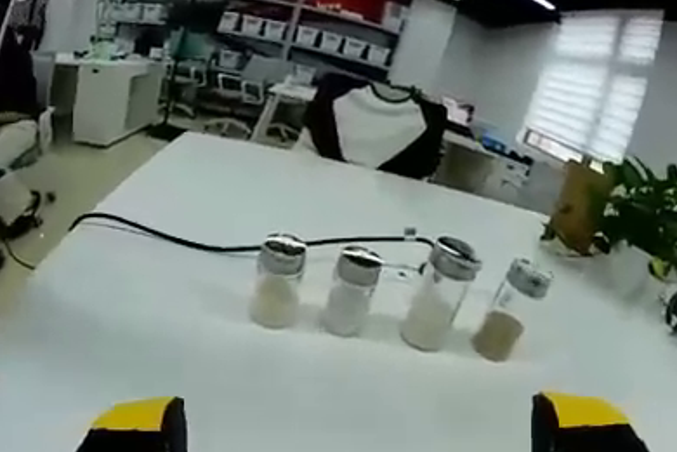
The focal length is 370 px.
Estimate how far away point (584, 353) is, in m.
0.480
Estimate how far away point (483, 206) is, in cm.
111.5
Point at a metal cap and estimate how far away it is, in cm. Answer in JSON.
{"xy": [452, 256], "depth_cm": 35.8}
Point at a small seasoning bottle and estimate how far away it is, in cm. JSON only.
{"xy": [511, 313], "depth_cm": 39.2}
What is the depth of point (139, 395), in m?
0.234
